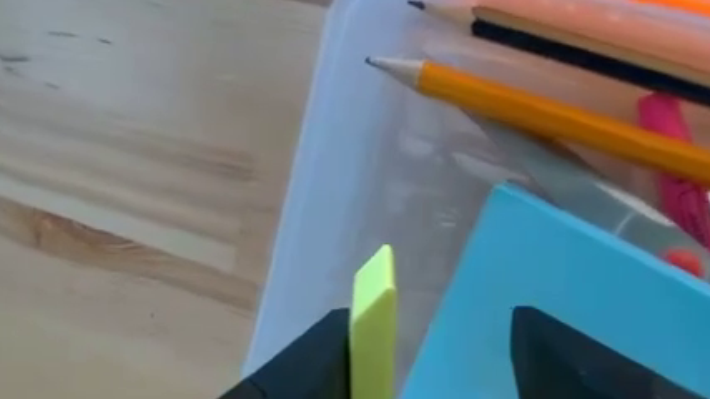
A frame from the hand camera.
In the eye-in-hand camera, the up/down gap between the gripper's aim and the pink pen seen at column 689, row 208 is 18 mm up.
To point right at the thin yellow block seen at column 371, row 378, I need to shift 13 mm to the left and 1 mm down.
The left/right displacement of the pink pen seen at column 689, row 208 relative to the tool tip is 60 mm to the right.
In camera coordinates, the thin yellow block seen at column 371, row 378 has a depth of 96 mm.
